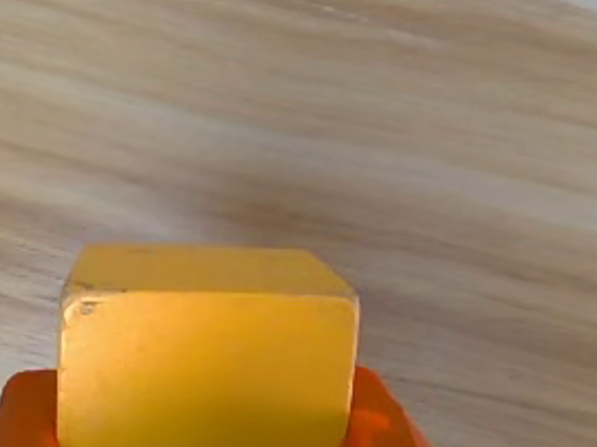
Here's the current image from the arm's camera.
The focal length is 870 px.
When you look at this picture and think about how far things are from the camera, which would you say is nearer, the spot at x=492, y=278 or the yellow cube at x=205, y=401?

the yellow cube at x=205, y=401

Relative to the camera, is the spot at x=208, y=397 farther off than the spot at x=529, y=131? (Y/N)

N

the depth at the spot at x=327, y=144?

263 millimeters

Which one is more in the foreground, the spot at x=131, y=445 or the spot at x=560, y=333?

the spot at x=131, y=445

Could you tell me how far apart the spot at x=529, y=131 and the yellow cube at x=205, y=401 really are?

172 millimeters

How far back from the lens is the spot at x=95, y=364?

116 millimeters

Can you estimate how far the spot at x=327, y=144 is from the spot at x=131, y=445?

157 millimeters

